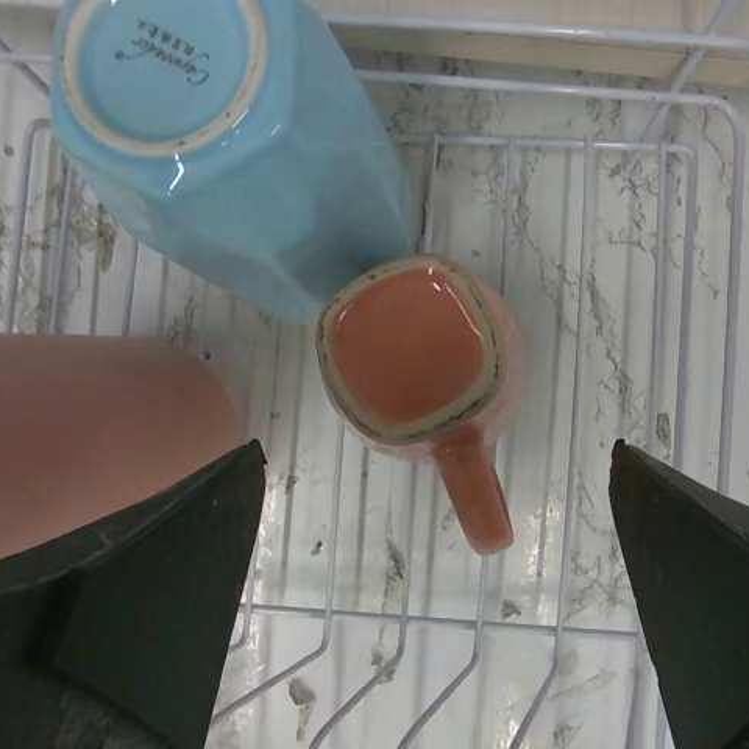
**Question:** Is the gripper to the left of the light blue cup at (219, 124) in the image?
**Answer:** nope

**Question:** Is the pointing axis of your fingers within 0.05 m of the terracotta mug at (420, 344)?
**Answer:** yep

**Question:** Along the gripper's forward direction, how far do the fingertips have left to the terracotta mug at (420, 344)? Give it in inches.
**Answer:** Looks like 0.8 in.

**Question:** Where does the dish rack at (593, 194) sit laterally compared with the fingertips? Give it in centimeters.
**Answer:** 6.7 cm right.

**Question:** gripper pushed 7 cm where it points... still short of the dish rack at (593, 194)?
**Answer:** yep

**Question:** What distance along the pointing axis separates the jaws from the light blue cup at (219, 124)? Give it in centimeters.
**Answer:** Still 4.4 cm.

